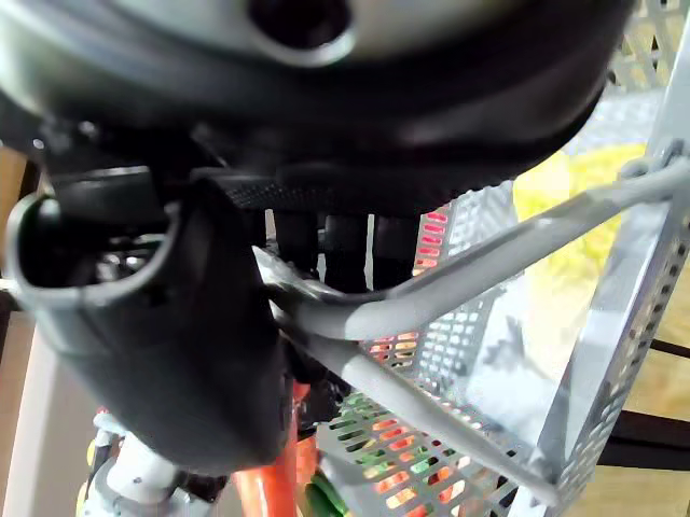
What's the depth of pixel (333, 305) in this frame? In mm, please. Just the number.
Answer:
78
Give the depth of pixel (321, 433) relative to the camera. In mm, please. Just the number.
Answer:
266
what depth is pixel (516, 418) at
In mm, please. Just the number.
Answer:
286
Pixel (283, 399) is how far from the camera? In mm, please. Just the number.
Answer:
83
